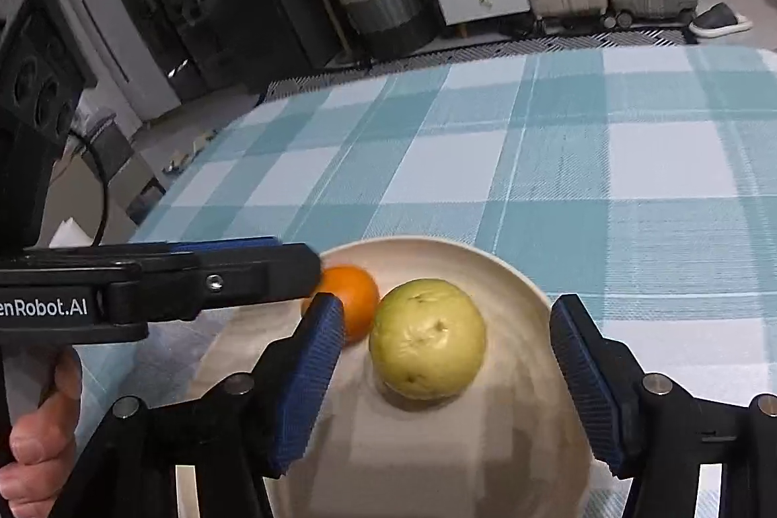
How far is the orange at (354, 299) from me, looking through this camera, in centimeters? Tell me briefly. The orange at (354, 299) is at a depth of 18.1 centimeters.
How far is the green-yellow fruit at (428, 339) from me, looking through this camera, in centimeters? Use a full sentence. The green-yellow fruit at (428, 339) is at a depth of 13.9 centimeters.
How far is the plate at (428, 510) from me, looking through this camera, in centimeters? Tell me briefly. The plate at (428, 510) is at a depth of 12.8 centimeters.
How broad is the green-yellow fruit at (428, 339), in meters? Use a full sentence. To fit around the green-yellow fruit at (428, 339), the fingers should spread 0.044 meters.
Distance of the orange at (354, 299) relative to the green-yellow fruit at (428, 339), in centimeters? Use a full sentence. The orange at (354, 299) lies at a distance from the green-yellow fruit at (428, 339) of about 5.5 centimeters.
